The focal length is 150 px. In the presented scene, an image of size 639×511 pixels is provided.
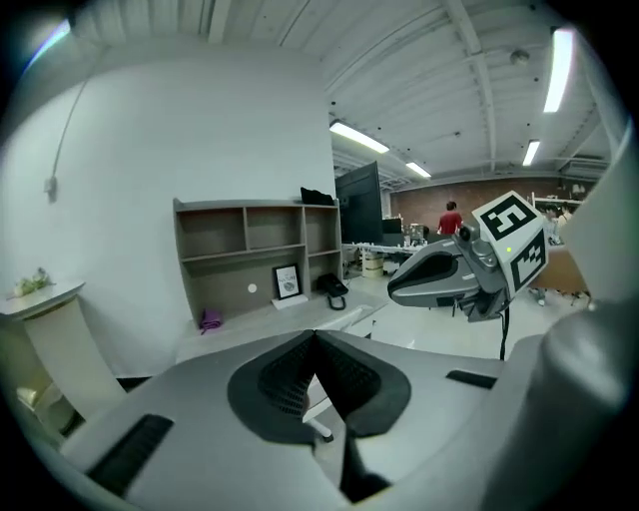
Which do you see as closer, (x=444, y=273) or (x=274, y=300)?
(x=444, y=273)

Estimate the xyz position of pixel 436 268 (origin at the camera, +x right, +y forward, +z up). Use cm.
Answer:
(17.2, 18.4, -1.9)

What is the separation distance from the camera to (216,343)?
494mm

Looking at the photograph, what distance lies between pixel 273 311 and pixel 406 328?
1.568m

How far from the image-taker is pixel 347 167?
3.787 metres

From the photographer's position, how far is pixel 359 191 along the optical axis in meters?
1.310

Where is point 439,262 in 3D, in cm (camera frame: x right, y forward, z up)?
(17.2, 17.8, -1.0)

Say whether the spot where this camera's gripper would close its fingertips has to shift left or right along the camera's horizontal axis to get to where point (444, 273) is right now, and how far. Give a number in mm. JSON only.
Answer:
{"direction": "right", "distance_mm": 172}

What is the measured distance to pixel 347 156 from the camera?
2967 mm

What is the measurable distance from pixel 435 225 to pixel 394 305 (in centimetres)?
408.3

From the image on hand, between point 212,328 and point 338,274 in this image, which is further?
point 338,274

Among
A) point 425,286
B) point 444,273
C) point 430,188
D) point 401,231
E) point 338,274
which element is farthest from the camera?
point 430,188

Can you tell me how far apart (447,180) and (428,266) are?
19.442ft

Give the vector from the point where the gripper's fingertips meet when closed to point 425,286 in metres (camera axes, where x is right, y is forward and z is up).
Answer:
(0.118, 0.042, 0.017)

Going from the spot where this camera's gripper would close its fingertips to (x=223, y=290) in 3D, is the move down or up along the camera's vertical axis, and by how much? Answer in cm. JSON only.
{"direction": "down", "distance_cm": 13.7}

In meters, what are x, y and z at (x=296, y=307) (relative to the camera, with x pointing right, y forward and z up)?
(-0.120, 0.812, -0.293)

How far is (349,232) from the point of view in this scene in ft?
4.923

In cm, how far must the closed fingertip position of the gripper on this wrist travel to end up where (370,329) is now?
83.9

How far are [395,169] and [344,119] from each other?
8.717 ft

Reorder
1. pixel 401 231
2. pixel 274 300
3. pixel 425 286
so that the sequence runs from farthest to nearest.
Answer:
pixel 401 231, pixel 274 300, pixel 425 286

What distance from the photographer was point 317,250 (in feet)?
3.378

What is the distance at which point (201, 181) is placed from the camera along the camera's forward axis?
601mm

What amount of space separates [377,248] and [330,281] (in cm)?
240.4

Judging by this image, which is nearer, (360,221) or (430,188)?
(360,221)

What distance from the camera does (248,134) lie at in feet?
2.227

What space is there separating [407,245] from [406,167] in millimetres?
2744

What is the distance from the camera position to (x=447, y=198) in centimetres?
385.7
